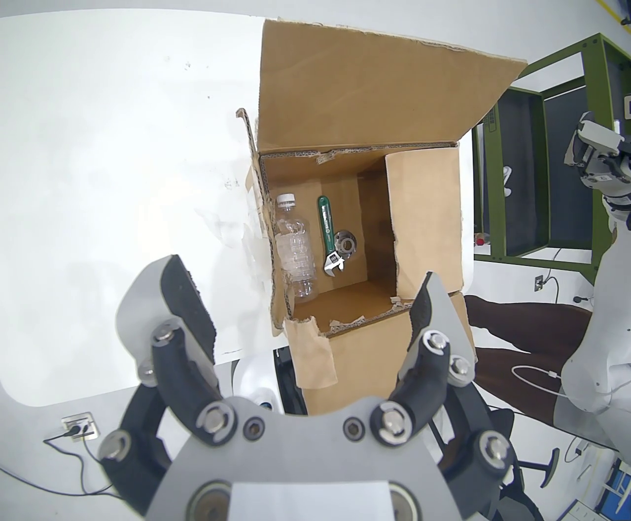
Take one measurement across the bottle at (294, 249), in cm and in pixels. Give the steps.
True size ≈ 18.9 cm
Edge pixels: (284, 194), (304, 301)
Size in the image = √((304 − 284)² + (301 − 194)²) = 109 px
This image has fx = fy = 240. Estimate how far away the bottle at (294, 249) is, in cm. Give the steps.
Depth = focal length × true size ÷ size in the image = 240 × 18.9 ÷ 109 = 41.6 cm
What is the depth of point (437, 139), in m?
0.326
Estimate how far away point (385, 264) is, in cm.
47.0
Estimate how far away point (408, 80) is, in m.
0.214
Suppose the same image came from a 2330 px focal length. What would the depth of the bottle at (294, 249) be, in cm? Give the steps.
Depth = focal length × true size ÷ size in the image = 2330 × 18.9 ÷ 109 = 404.0 cm
